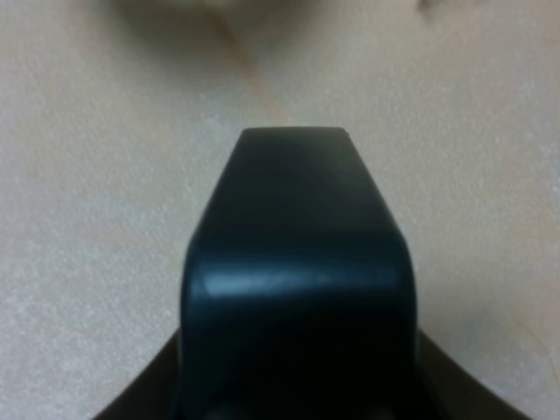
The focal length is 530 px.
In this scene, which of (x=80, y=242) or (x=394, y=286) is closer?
(x=394, y=286)

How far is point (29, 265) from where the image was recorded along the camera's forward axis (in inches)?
8.38

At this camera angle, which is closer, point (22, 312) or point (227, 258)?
point (227, 258)

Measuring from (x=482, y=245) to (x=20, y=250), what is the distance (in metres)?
0.184

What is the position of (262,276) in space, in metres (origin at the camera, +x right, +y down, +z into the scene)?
(-0.003, 0.009, 0.077)

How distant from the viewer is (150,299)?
218 millimetres

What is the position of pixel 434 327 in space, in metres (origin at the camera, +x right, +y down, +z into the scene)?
(0.064, 0.049, 0.226)

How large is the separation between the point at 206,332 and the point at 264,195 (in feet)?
0.094

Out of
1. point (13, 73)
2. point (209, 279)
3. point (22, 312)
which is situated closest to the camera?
point (209, 279)

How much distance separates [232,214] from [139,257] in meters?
0.137

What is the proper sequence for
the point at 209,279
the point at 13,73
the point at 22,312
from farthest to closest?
the point at 22,312 → the point at 13,73 → the point at 209,279

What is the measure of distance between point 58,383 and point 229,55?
15.2 centimetres

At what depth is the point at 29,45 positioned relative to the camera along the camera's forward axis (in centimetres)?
19.4

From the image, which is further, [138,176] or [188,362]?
[138,176]

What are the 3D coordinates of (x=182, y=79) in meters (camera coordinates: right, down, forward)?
(-0.037, -0.049, 0.199)

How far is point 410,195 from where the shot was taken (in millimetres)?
212

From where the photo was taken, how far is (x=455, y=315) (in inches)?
8.85

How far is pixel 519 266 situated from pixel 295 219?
166mm

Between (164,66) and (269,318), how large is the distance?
0.145 metres

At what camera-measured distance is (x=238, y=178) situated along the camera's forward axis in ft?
0.344

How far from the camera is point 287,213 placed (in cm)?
8.8

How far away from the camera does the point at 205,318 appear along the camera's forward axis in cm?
7.7

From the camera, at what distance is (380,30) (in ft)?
0.647
